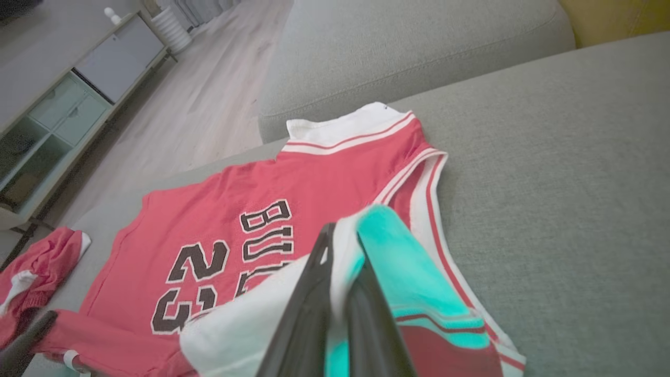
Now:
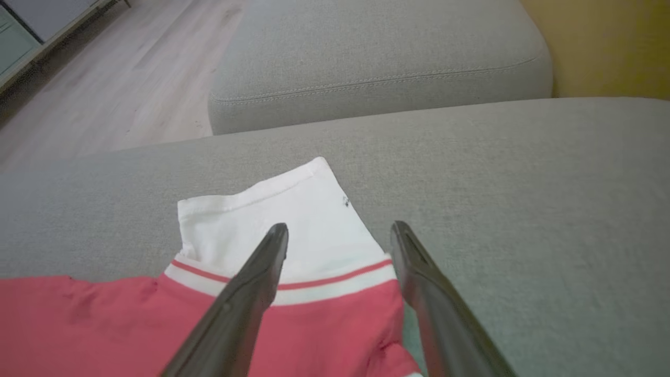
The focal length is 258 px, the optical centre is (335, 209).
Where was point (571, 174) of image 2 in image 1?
[587, 107]
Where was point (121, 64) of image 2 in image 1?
[177, 110]
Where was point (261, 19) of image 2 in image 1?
[292, 44]
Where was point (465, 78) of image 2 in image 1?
[483, 52]
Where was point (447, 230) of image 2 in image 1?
[475, 169]
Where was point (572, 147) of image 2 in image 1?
[588, 85]
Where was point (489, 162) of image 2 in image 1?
[508, 112]
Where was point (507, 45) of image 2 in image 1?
[519, 14]
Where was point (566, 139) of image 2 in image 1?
[581, 79]
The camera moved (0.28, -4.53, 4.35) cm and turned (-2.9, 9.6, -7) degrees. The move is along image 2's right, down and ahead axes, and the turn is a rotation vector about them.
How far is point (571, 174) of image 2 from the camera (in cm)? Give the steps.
Match in image 1: (587, 107)
Lens distortion: too large to triangulate
Depth by eye ≈ 19.1 cm
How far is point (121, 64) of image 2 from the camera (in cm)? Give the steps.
Match in image 1: (177, 110)
Lens distortion: too large to triangulate
Depth by eye ≈ 145.2 cm
